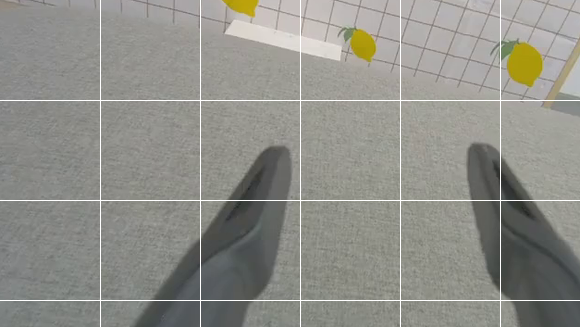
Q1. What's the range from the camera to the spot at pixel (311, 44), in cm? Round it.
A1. 82 centimeters

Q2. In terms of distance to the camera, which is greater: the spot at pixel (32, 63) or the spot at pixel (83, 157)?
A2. the spot at pixel (32, 63)

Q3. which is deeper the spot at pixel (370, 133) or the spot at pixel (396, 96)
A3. the spot at pixel (396, 96)

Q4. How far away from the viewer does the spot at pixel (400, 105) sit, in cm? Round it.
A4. 33 centimeters

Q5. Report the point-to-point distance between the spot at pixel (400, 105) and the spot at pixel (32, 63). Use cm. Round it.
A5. 24 centimeters

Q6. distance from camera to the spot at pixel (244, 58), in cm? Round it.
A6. 36 centimeters

